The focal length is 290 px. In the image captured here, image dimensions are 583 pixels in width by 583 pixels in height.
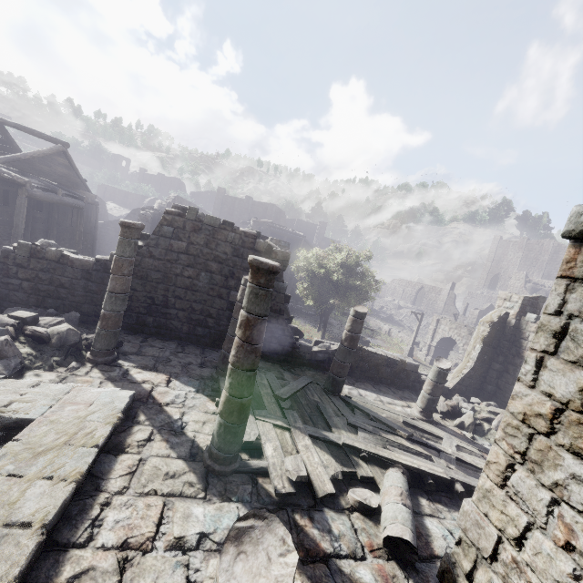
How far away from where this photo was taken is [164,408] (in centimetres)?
677

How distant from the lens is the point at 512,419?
116 inches

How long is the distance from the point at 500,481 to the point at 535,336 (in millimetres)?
1494

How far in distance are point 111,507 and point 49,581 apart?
0.98 metres

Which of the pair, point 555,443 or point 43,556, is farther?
point 43,556

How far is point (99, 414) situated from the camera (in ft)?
18.1

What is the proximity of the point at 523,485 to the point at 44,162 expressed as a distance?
26183 mm

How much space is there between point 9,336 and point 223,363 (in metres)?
5.06

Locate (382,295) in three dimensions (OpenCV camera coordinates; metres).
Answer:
(18.99, 0.86, 61.06)

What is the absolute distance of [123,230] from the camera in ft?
25.3

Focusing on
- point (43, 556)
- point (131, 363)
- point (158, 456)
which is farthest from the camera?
point (131, 363)

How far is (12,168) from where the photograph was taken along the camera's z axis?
1684 centimetres

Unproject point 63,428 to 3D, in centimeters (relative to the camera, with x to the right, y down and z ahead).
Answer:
(-384, 231, 490)

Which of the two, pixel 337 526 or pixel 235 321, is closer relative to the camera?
pixel 337 526

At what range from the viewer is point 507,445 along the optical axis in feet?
9.61

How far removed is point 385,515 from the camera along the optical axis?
16.8 ft

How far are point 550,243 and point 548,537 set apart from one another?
7125cm

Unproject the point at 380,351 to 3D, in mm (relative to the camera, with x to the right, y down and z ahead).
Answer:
(4042, 2715, 13266)

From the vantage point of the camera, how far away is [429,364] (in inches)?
1164

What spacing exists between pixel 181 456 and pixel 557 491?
5451mm

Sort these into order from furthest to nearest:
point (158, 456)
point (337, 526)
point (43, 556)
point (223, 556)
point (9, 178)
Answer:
point (9, 178) > point (158, 456) > point (337, 526) > point (43, 556) > point (223, 556)

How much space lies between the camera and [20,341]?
738 centimetres

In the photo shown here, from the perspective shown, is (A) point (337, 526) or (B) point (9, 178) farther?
(B) point (9, 178)
